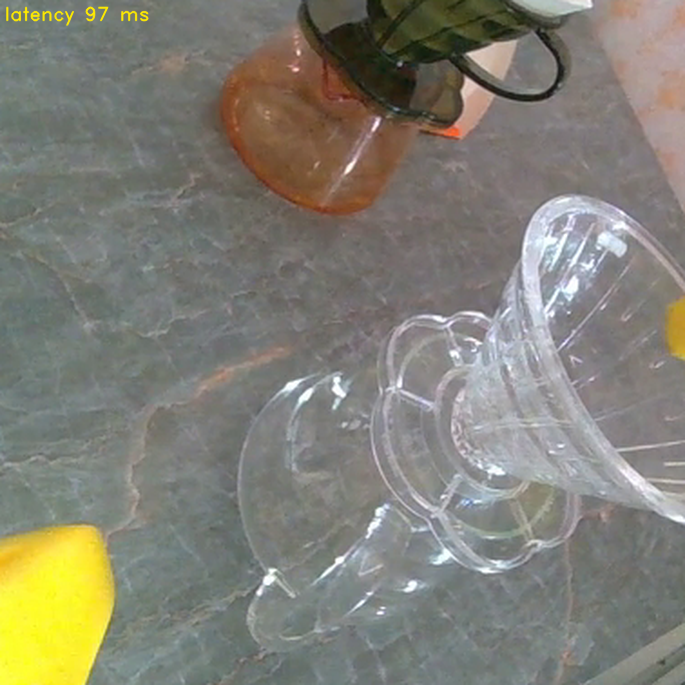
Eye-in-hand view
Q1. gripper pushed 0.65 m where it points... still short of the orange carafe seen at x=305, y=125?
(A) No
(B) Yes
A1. A

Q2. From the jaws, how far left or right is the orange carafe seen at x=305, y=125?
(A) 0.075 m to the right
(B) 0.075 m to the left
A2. B

